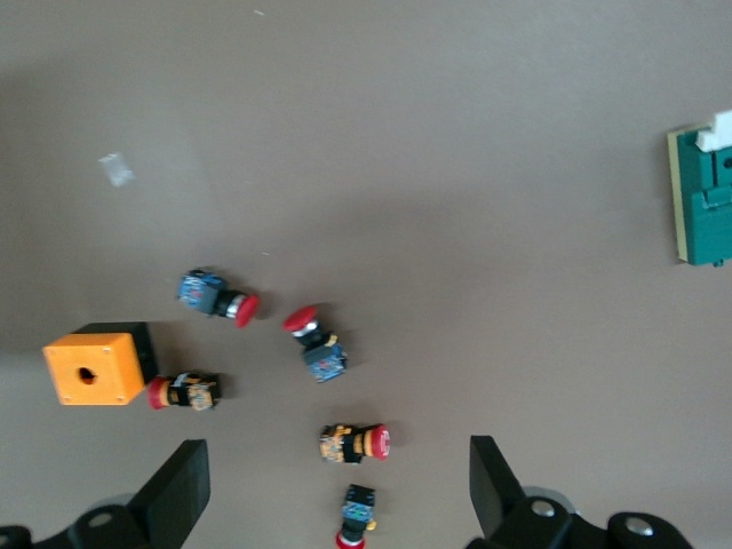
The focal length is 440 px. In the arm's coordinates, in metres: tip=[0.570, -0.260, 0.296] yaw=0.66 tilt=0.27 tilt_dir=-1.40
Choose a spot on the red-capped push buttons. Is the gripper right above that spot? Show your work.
Red-capped push buttons: pixel (315, 343)
Going straight down, the gripper lands at: (396, 245)
Offset right in the image ~ -0.086 m
Offset up in the image ~ -0.104 m
Image right, in the arm's axes = (cos(yaw), sin(yaw)) = (cos(0.66), sin(0.66)) = (0.790, 0.613)
Image up, in the arm's axes = (-sin(yaw), cos(yaw)) = (-0.613, 0.790)
Move = offset right * image right + offset up * image up = -0.086 * (0.790, 0.613) + (-0.104) * (-0.613, 0.790) = (-0.004, -0.135) m
Goal = tip + move = (0.570, -0.260) + (-0.004, -0.135) = (0.566, -0.395) m
Distance to move = sqrt((-0.004)**2 + (-0.135)**2) = 0.135 m
Lined up (within 0.02 m)? 0.135 >= 0.02, so no
